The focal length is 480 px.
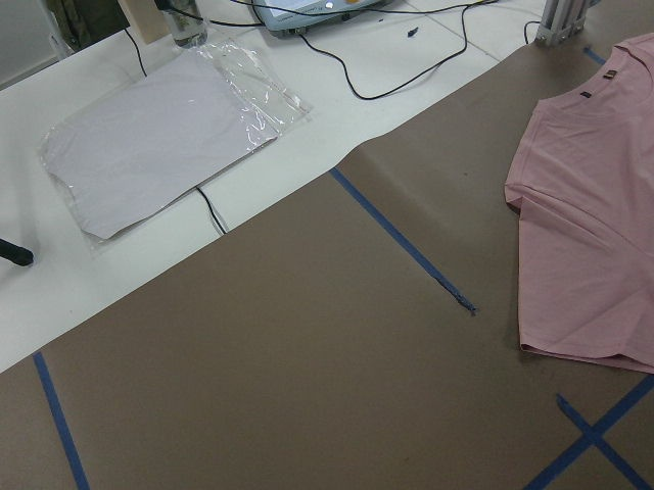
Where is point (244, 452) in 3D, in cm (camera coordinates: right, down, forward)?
(-7.7, 19.2, 44.4)

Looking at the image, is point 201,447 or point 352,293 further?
point 352,293

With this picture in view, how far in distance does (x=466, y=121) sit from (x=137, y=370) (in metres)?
0.498

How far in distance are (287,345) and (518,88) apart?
46.2cm

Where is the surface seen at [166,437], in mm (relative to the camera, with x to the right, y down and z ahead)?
(-156, 184, 460)

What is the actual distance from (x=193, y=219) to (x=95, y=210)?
0.542 feet

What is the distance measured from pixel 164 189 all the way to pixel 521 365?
576 millimetres

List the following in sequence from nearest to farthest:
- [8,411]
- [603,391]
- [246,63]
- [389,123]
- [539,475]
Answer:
[539,475] < [603,391] < [8,411] < [389,123] < [246,63]

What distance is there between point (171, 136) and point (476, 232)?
1.782 ft

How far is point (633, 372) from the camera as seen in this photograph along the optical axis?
439mm

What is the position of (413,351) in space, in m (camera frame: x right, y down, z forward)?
(0.086, 0.104, 0.474)

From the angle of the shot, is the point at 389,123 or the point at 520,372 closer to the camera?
the point at 520,372

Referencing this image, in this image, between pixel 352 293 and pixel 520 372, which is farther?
pixel 352 293

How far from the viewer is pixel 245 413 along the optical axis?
463 millimetres

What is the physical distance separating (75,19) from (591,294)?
4.182 ft

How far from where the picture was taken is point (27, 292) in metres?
0.688

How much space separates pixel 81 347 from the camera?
0.521 m

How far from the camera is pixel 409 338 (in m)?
0.481

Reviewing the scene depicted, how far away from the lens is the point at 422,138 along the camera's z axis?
0.618 m

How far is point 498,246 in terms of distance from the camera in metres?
0.524

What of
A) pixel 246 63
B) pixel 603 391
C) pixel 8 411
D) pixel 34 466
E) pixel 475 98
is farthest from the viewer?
pixel 246 63

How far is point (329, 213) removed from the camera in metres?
0.574

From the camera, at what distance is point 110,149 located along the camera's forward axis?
2.660 feet
